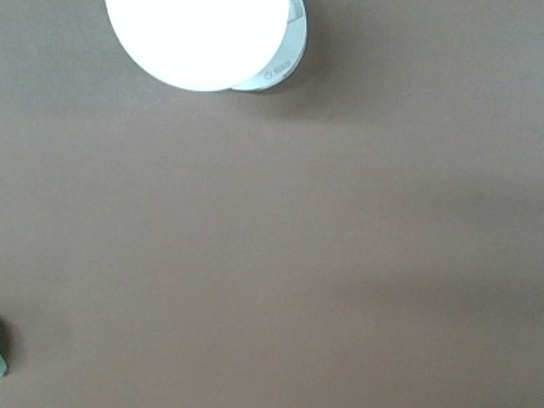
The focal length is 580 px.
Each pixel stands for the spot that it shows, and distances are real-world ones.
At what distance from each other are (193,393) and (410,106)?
402 mm

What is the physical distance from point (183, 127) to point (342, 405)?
0.361 meters

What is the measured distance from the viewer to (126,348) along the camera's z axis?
0.662 meters

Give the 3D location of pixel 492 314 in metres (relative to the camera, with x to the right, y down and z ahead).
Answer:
(0.244, 0.122, 0.624)

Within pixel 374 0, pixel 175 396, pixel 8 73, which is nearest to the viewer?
pixel 374 0

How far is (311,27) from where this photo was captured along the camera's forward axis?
1.944 feet

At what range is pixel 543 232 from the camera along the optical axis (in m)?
0.607

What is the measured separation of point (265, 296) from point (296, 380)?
10.7 centimetres

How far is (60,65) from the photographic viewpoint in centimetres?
61.7

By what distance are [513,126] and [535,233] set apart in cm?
11.7

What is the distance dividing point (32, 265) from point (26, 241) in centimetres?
2.8

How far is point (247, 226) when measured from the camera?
629 millimetres

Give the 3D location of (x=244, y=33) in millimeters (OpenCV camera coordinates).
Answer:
(-18, -109, 388)

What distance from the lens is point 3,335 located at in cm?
67.0

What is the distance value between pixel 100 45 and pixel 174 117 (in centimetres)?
10.2

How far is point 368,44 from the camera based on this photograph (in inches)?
23.28

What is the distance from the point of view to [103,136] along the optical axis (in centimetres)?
62.5

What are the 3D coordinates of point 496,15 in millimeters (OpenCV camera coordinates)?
(219, -182, 578)

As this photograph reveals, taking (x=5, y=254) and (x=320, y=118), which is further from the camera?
(x=5, y=254)

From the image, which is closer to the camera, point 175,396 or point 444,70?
point 444,70

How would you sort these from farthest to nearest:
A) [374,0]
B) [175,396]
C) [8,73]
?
[175,396] → [8,73] → [374,0]

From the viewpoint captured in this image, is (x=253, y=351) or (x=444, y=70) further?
(x=253, y=351)

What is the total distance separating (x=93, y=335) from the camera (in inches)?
26.07
